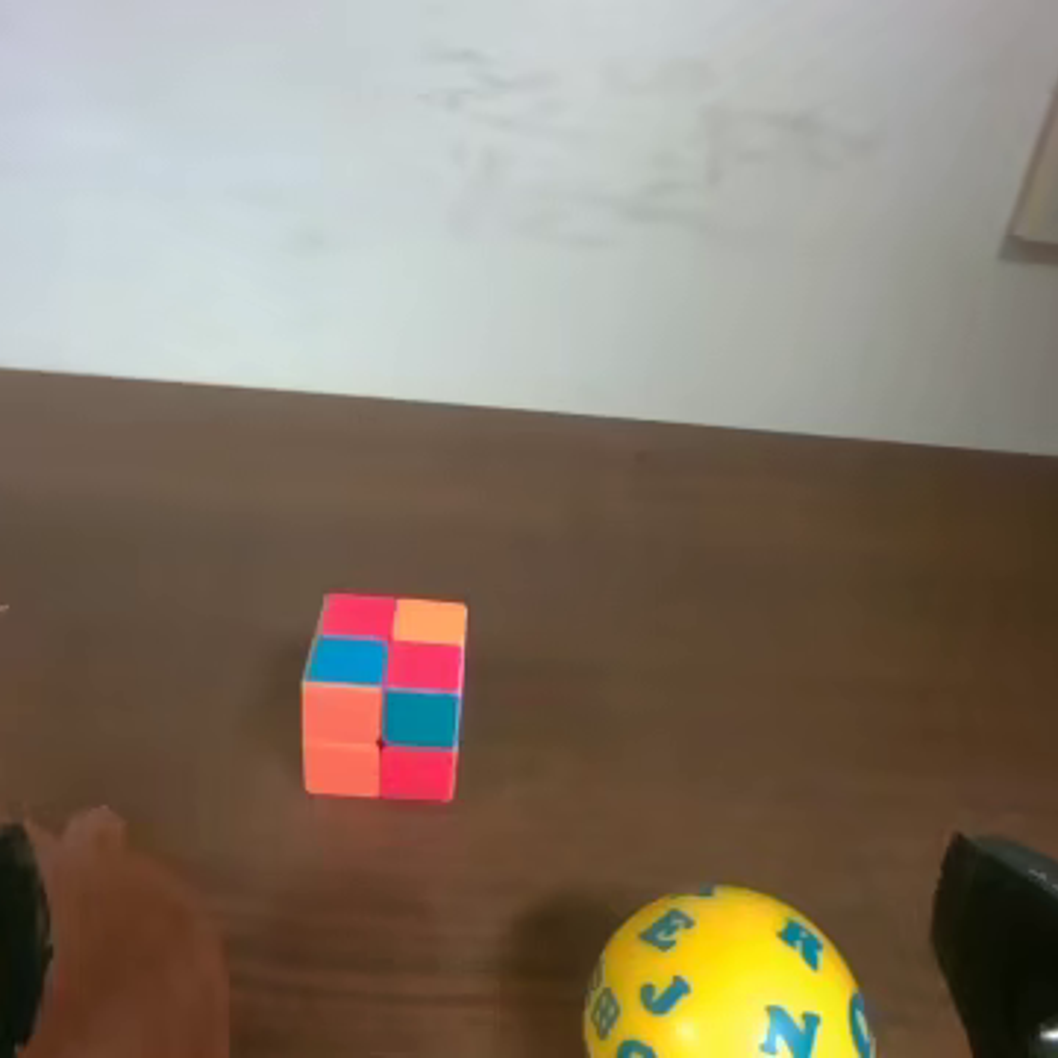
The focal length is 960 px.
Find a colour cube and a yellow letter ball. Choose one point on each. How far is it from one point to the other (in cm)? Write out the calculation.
Colour cube: pixel (383, 677), depth ≈ 30.7 cm
Yellow letter ball: pixel (724, 983), depth ≈ 20.6 cm
Gap in the image plane ≈ 10.0 cm
Depth gap = 30.7 − 20.6 = 10.1 cm
Total distance = √(gap in the image plane² + depth gap²) = √(10.0² + 10.1²) = 14.2 cm
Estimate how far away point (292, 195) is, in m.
0.561
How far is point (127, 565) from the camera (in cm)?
43.2
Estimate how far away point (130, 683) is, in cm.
36.4
